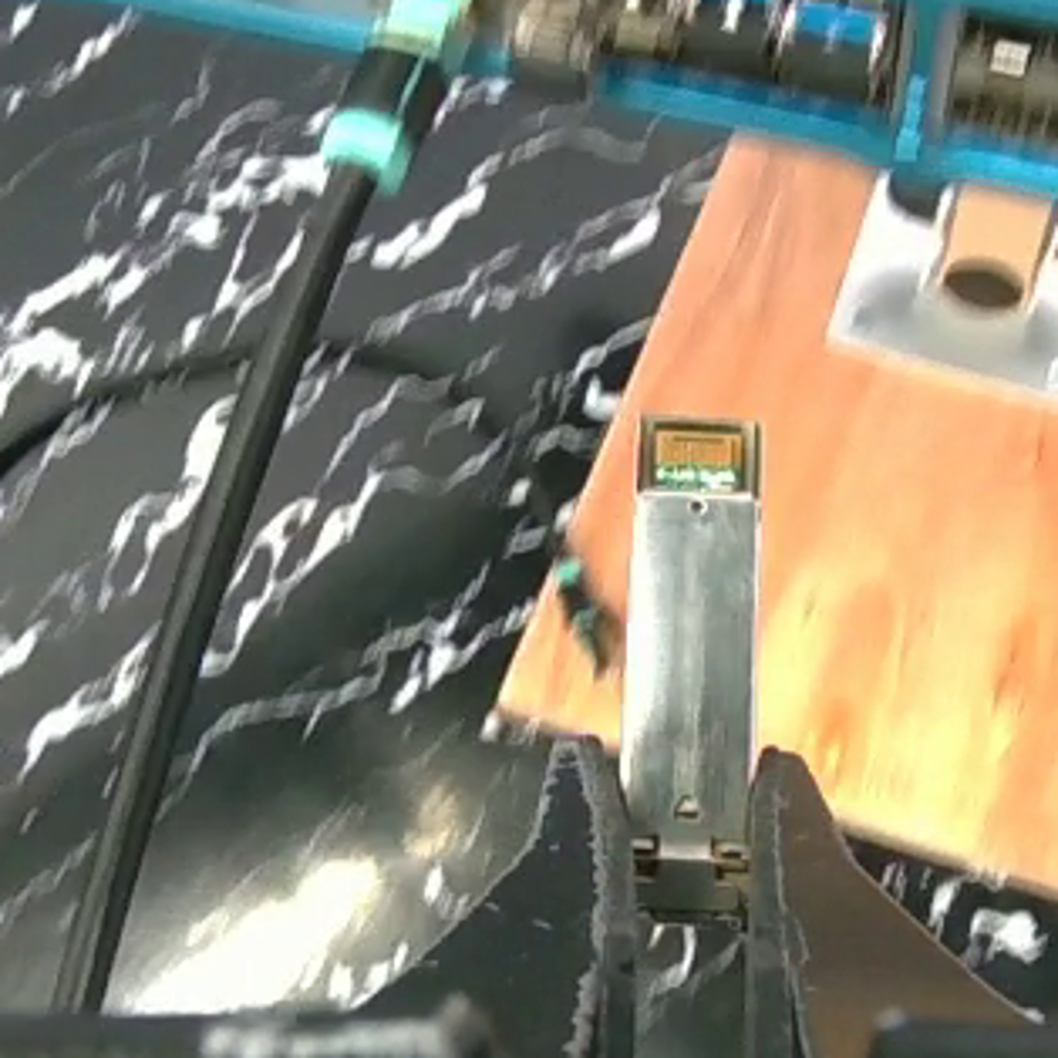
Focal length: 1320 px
For someone standing in front of the camera and facing it, is the silver bracket to their left or right?
Left.
If you kept only the pixel columns with index above width / 2, would the silver bracket still be visible?
Yes.
If you rotated this photo by 180 degrees, would the teal connector be the higher of the two, compared with the plug?
No.
If the photo is rotated 90 degrees clockwise, which ends up farther left: the plug or the teal connector?
The plug.
If the two objects were slid sideways until they lined up along the camera's line of sight, which would block the other from view, the teal connector or the silver bracket?
The teal connector.
Does nudging the plug on its left side, as the camera sees it, move it farther or closer, relative to the teal connector?
Farther.
